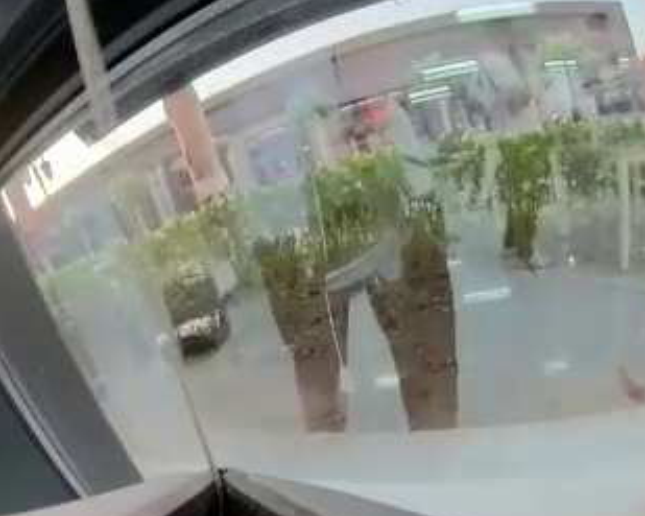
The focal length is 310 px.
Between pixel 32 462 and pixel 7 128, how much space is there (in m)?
0.424

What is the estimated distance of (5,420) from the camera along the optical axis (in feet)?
0.754

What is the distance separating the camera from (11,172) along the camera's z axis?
166 millimetres

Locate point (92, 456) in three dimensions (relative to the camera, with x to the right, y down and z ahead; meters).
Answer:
(-0.324, 0.289, 0.319)

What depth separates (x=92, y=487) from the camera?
305mm

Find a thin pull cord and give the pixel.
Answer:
(205, 441)

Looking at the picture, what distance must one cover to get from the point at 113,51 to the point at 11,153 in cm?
11.5

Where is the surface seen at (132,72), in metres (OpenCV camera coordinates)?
(-0.096, -0.109, 0.146)

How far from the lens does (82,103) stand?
14.6 cm

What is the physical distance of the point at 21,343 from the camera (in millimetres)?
272

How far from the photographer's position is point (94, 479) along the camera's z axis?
311 millimetres

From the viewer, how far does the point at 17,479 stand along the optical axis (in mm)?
217

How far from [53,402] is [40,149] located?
13.68 inches

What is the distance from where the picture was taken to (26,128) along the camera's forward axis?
0.447 feet
